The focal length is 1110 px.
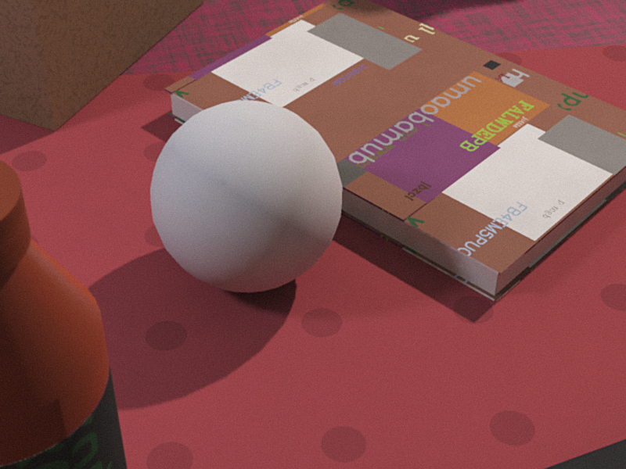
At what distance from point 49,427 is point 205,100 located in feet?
0.81

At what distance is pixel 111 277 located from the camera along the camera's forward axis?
1.331ft

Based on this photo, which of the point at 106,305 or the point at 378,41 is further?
the point at 378,41

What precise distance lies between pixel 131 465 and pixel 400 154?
0.554 feet

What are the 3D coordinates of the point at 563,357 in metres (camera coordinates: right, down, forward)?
(0.085, 0.042, 0.376)

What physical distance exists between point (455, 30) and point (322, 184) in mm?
204

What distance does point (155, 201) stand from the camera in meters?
0.37

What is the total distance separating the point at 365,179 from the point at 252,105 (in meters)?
0.07

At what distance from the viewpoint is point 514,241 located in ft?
1.31

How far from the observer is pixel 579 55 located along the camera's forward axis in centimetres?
52.4

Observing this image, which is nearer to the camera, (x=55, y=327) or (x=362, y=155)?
(x=55, y=327)

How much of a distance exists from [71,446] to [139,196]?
7.96 inches

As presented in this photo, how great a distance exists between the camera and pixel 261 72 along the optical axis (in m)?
0.49

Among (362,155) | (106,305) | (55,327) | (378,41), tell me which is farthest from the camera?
(378,41)

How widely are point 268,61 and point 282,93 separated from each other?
0.03 meters

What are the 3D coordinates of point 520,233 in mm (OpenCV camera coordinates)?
(75, 0, 404)

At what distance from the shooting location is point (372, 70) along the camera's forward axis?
48.7cm

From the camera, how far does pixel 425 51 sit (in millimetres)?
500

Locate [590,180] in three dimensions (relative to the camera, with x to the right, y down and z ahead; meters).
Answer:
(0.107, -0.021, 0.427)

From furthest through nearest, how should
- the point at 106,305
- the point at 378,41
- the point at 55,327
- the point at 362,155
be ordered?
1. the point at 378,41
2. the point at 362,155
3. the point at 106,305
4. the point at 55,327

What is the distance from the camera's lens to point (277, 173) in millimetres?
357

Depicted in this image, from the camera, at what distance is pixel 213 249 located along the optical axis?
0.36 metres
